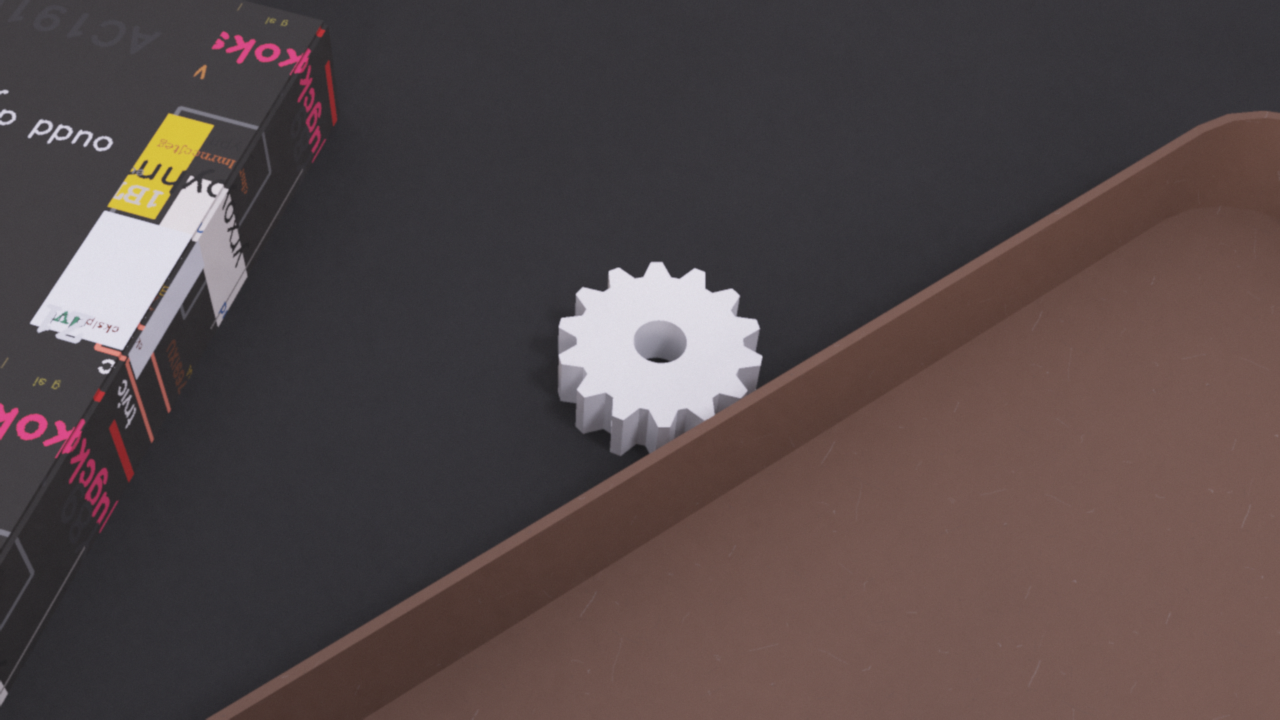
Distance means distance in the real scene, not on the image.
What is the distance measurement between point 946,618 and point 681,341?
7.6 cm

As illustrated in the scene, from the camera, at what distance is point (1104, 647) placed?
1.024 ft

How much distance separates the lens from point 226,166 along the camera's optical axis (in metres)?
0.34

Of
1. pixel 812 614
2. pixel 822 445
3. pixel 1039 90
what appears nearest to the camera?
pixel 812 614

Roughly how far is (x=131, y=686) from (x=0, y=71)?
13.4 centimetres

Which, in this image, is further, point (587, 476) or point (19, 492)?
point (587, 476)

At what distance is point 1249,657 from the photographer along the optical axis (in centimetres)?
31.2

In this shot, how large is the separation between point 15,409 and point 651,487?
0.375ft

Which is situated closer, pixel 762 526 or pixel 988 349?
pixel 762 526

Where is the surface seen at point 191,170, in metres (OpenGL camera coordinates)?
(-0.089, 0.038, -0.336)

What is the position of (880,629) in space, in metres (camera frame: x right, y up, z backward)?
(0.044, -0.050, -0.312)

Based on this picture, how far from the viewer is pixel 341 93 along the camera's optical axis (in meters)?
0.39

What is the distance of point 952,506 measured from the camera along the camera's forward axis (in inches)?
12.93

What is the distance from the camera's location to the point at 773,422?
1.043 feet

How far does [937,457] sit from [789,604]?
4.6 centimetres

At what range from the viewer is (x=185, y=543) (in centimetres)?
31.8

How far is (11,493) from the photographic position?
0.952 feet
